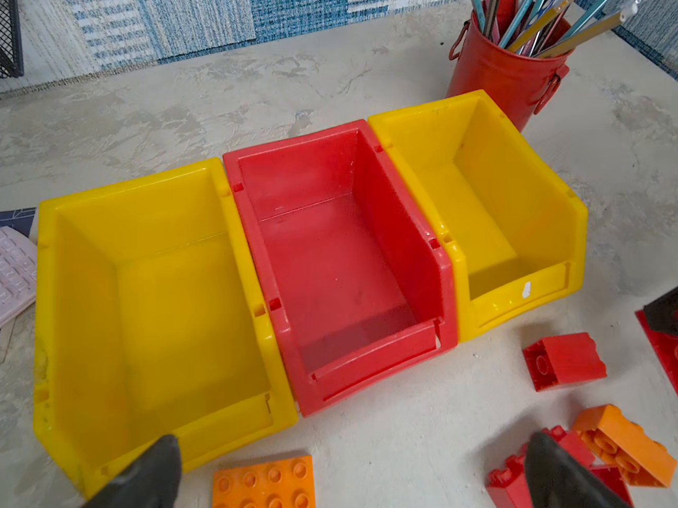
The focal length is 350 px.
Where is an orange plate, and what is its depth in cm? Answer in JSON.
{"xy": [265, 494], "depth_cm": 22.1}
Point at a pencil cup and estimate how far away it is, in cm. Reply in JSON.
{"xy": [522, 80], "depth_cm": 31.2}
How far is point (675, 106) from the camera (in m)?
0.47
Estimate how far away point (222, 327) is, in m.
0.28
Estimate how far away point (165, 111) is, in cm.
39.8
